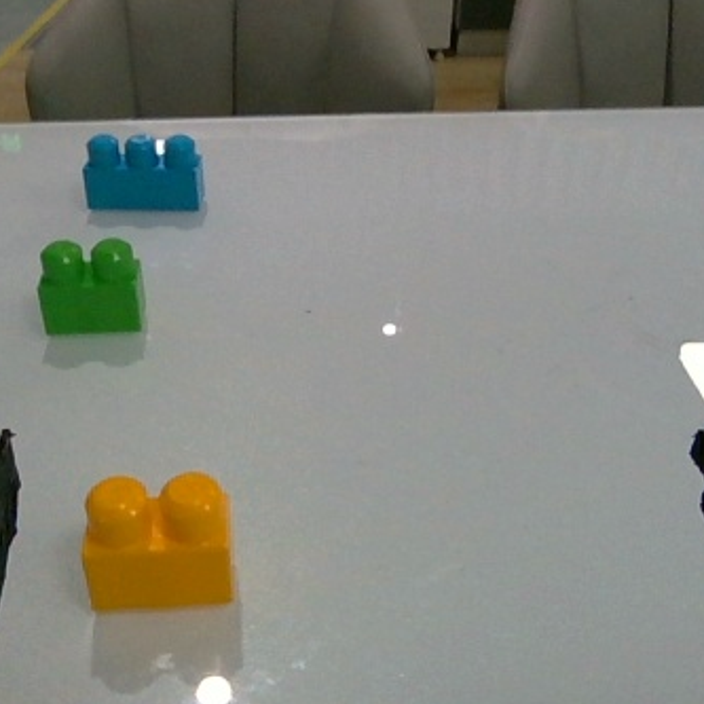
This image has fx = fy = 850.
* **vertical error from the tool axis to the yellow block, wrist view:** 22 centimeters down
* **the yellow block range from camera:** 36 centimeters
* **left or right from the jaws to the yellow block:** left
